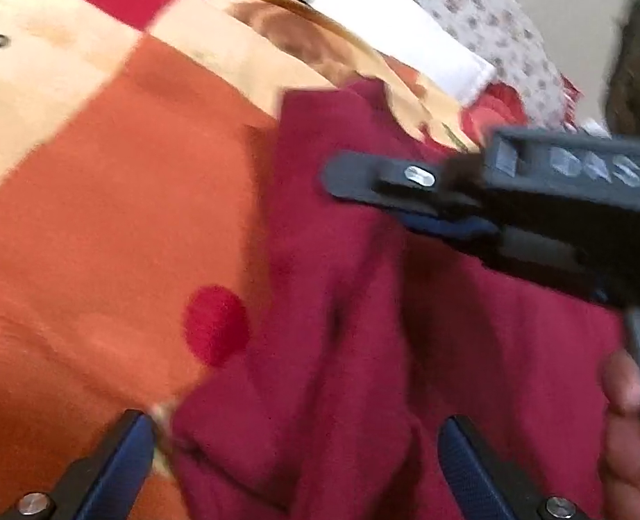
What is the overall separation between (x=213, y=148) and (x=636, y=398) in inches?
7.42

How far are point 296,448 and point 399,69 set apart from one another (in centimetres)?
51.1

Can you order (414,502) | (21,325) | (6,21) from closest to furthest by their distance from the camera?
(21,325) < (414,502) < (6,21)

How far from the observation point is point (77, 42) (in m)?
0.160

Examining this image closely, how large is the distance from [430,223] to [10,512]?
146mm

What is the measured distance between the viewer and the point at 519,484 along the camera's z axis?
0.078 m

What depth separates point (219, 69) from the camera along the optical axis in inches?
7.73

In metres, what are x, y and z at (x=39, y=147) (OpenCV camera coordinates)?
(-0.099, -0.044, 0.126)

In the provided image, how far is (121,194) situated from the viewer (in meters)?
0.142

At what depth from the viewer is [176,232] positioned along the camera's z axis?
0.153 metres

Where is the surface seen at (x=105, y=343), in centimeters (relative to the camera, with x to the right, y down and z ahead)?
(-6.2, 2.3, 11.1)

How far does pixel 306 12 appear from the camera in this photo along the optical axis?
0.332m

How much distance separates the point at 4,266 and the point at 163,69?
126 millimetres

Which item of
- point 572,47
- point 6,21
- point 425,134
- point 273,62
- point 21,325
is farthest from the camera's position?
point 572,47

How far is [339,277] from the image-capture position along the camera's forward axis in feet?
0.457

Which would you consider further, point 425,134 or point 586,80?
point 586,80

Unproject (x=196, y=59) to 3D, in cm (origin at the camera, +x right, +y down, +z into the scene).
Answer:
(-5.9, -10.1, 19.0)

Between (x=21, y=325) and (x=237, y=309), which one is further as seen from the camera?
(x=237, y=309)

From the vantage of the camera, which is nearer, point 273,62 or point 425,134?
point 273,62

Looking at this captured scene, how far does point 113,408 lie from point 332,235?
8.8 cm

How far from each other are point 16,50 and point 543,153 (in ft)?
0.663

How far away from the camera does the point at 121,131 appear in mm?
157

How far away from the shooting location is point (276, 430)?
113mm
